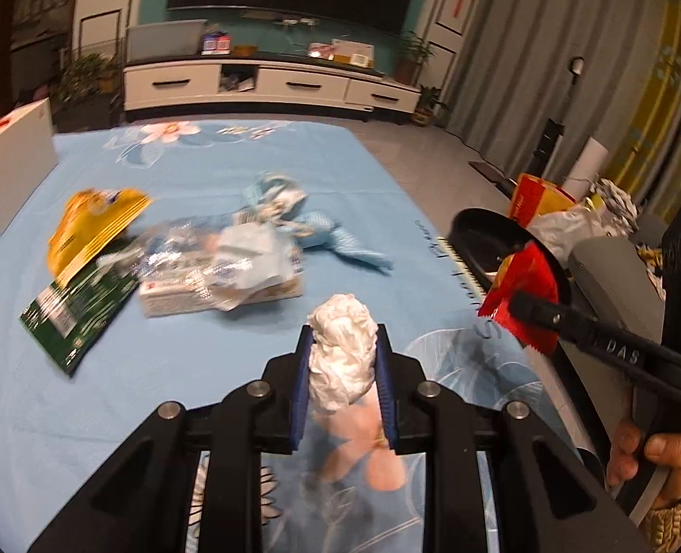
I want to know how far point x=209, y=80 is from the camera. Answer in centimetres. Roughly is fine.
Approximately 130 cm
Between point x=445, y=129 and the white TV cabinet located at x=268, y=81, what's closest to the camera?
The white TV cabinet located at x=268, y=81
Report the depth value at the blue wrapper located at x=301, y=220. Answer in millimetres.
Approximately 273 mm
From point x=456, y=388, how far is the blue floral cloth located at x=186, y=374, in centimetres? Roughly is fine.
Approximately 21 cm
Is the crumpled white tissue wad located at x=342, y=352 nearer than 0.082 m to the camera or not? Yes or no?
No
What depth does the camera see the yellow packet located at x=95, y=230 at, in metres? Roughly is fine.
Approximately 0.17 m
